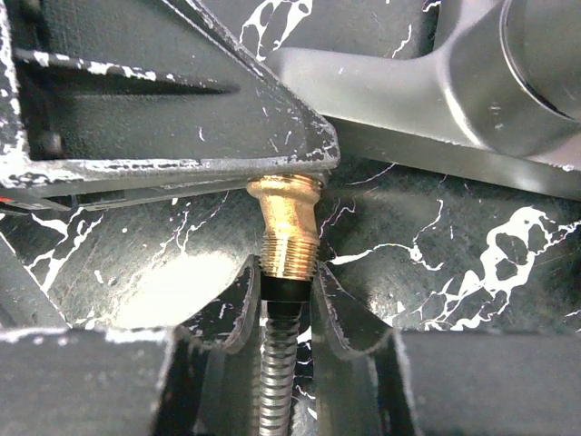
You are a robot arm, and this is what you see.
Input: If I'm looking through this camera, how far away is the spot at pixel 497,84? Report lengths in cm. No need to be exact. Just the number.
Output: 10
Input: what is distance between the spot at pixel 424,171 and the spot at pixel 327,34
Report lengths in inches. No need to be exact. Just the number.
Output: 3
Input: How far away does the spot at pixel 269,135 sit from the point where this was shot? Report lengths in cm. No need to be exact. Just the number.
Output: 10
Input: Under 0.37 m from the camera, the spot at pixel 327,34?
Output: Yes.
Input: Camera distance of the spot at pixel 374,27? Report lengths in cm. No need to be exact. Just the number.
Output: 18
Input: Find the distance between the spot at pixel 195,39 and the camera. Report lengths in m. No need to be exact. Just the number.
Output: 0.09
